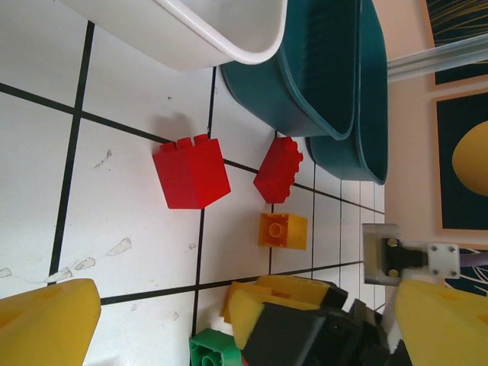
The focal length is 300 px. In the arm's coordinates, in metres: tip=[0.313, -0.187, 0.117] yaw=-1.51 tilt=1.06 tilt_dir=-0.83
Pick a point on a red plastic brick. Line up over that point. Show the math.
Red plastic brick: pixel (191, 171)
Spot straight below the gripper: (79, 264)
Offset right in the image ≈ 0.047 m
Offset up in the image ≈ 0.052 m
Image right, in the arm's axes = (cos(yaw), sin(yaw)) = (cos(-1.51), sin(-1.51)) = (0.061, -0.998)
Image up, in the arm's axes = (-sin(yaw), cos(yaw)) = (0.998, 0.061)
Move = offset right * image right + offset up * image up = 0.047 * (0.061, -0.998) + 0.052 * (0.998, 0.061) = (0.055, -0.044) m
Goal = tip + move = (0.313, -0.187) + (0.055, -0.044) = (0.368, -0.231) m
Distance to move = sqrt(0.055^2 + (-0.044)^2) = 0.070 m
Already lined up (within 0.02 m)? 0.070 >= 0.02, so no
